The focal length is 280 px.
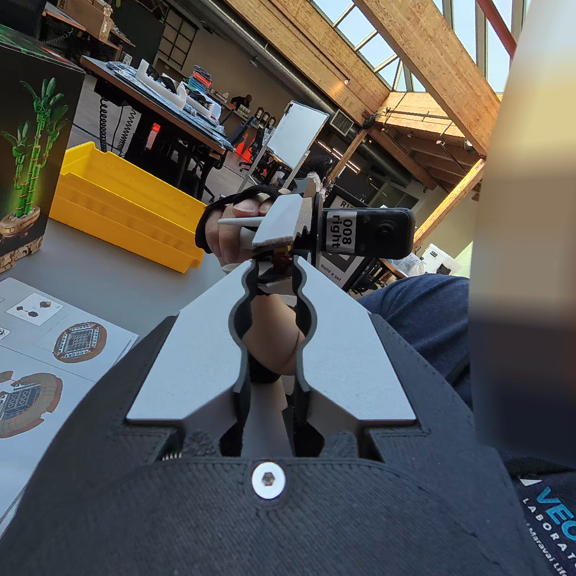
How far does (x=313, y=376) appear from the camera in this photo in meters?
0.074

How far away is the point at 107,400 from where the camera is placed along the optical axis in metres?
0.067

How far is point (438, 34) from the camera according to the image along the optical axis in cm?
386.9

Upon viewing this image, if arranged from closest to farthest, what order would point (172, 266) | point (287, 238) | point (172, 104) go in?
point (287, 238)
point (172, 266)
point (172, 104)

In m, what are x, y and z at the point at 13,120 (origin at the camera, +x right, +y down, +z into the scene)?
(-0.268, -0.164, 0.261)

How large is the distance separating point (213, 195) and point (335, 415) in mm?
3787

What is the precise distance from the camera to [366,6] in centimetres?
351.9

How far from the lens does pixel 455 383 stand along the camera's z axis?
0.358m

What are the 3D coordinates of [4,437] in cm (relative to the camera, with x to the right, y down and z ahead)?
(-25.0, 13.1, 23.8)

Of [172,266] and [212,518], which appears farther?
[172,266]

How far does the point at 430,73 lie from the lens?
4.097 m

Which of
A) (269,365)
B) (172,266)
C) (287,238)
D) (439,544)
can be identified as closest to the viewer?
(439,544)

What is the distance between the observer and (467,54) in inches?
160.78

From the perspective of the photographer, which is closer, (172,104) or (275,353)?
(275,353)

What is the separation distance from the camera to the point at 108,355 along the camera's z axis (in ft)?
1.167

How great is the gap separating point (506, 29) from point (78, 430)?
6.137 meters

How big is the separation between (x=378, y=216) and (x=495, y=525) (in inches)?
9.15

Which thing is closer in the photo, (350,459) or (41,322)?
(350,459)

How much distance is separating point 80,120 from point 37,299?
3863 mm

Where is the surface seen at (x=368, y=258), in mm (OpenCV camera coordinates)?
(258, -96, 919)

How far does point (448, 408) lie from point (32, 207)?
485 mm

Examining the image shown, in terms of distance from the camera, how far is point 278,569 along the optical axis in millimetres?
41

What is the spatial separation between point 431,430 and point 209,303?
0.245 ft
